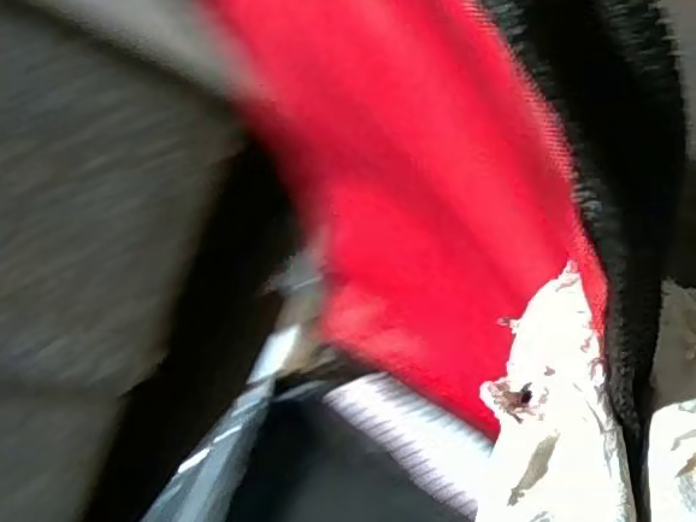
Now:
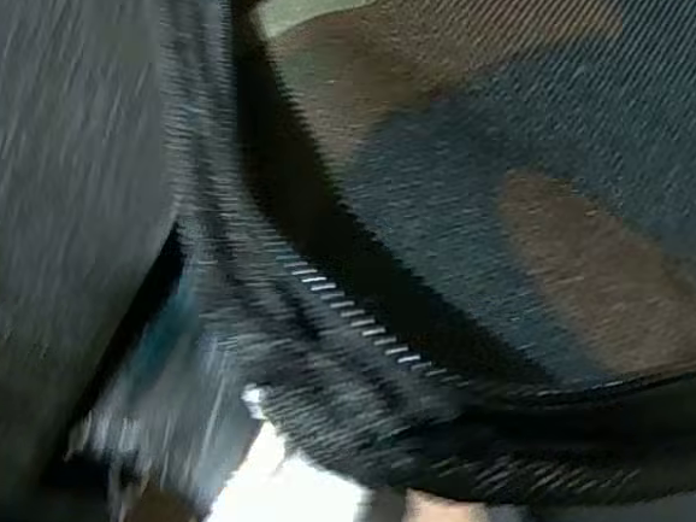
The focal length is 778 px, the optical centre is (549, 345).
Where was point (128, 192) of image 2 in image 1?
out of view
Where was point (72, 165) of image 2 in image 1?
out of view
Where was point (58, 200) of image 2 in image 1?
out of view
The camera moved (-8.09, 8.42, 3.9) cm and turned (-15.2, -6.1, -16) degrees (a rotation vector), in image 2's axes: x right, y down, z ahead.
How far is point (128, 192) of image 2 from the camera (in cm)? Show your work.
Same point in image 1: out of view, so can't triangulate
Depth by eye ≈ 64.5 cm
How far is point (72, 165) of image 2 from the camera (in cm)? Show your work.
Same point in image 1: out of view, so can't triangulate
Depth by eye ≈ 61.1 cm
